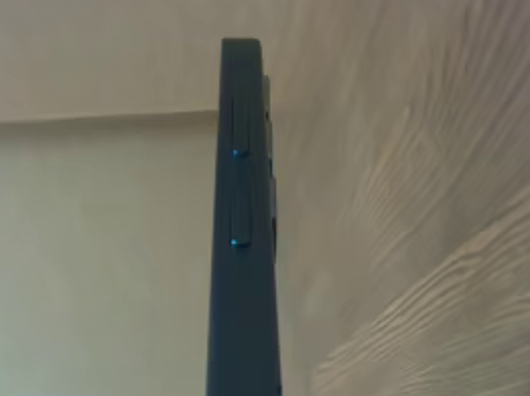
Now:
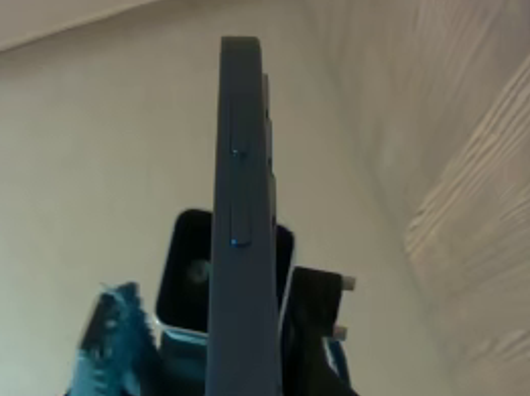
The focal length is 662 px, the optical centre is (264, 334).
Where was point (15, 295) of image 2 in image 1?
out of view
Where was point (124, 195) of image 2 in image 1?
[53, 286]
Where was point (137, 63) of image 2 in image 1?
[91, 165]
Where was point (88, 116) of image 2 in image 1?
[33, 204]
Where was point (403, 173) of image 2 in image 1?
[319, 320]
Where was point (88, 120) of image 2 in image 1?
[32, 207]
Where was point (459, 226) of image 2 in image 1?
[362, 383]
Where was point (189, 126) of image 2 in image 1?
[130, 233]
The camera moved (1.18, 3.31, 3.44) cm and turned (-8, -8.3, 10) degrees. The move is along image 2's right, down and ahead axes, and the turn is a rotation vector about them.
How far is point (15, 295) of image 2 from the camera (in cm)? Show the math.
In image 1: out of view, so can't triangulate
Depth by eye ≈ 87.8 cm
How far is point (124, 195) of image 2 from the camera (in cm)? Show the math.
In image 1: (53, 286)
Lens distortion: small
Without the rotation = (53, 286) rotated by (8, 8.3, -10) degrees = (139, 224)
Shift in y = 224 − 195 = 29 px
Pixels from centre = 224 − 334 = -110 px
Depth = (focal length × move down − pixels from centre × move ahead) / shift = (662 × 3.31 − (-110) × 3.44) / 29 = (2191.22 − (-378.4)) / 29 = 2569.62 / 29 = 88.6 cm
